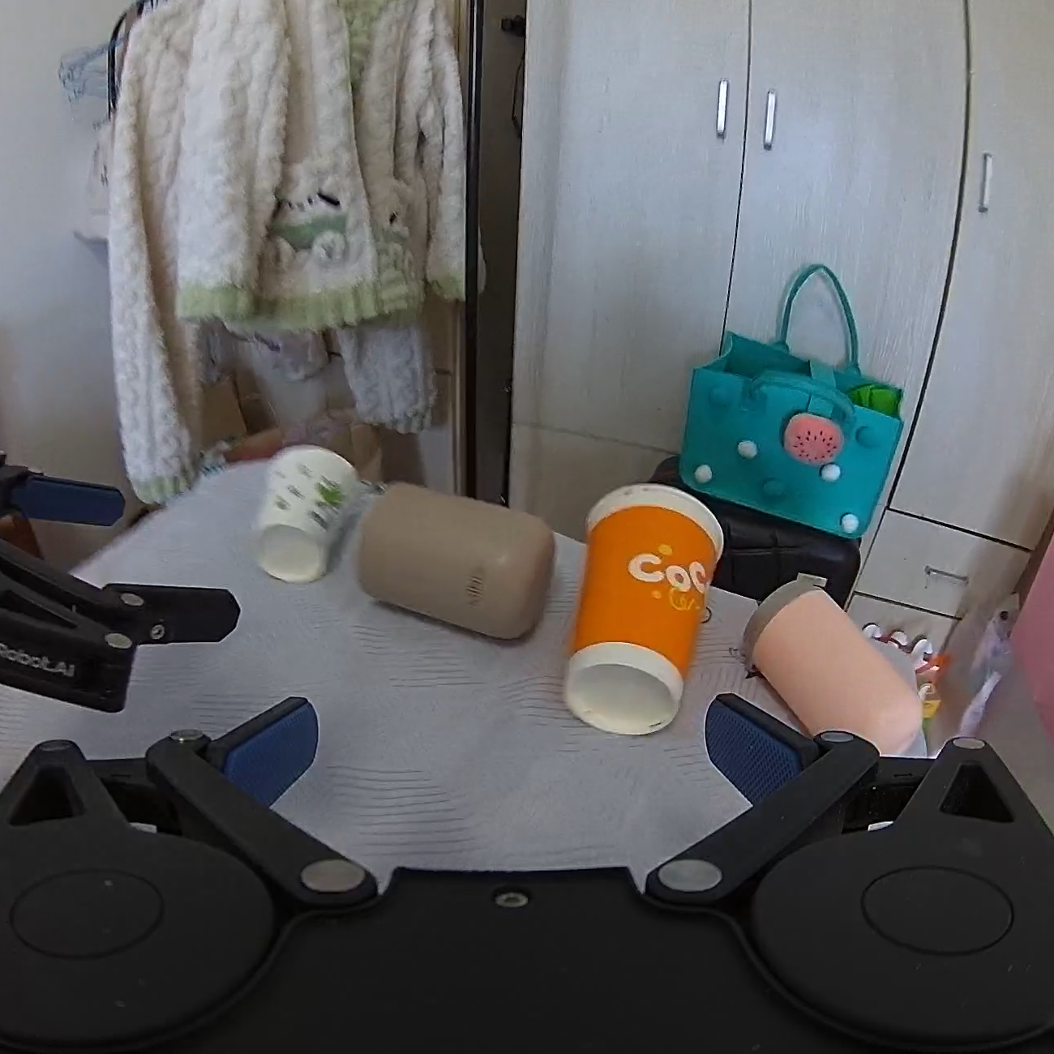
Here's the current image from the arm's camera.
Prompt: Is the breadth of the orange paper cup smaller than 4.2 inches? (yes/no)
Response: Yes.

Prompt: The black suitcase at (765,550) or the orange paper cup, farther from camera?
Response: black suitcase

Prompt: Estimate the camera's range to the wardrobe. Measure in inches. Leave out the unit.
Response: 21.5

